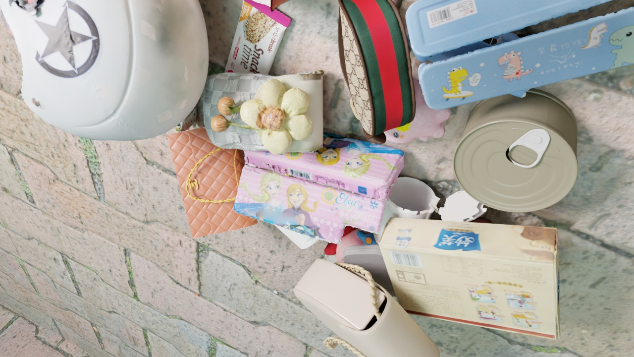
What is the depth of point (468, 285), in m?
0.566
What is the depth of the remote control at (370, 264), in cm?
71.1
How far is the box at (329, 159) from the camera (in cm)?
64.3
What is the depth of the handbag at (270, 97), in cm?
60.8
